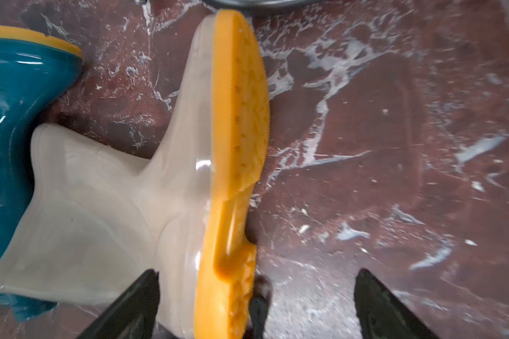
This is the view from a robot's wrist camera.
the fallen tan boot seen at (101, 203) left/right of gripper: left
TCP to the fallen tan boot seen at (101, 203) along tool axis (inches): 4.7
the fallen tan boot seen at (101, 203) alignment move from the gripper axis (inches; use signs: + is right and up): -6.1, -2.3
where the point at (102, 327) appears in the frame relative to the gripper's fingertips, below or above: below
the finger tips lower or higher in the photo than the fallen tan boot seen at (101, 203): lower
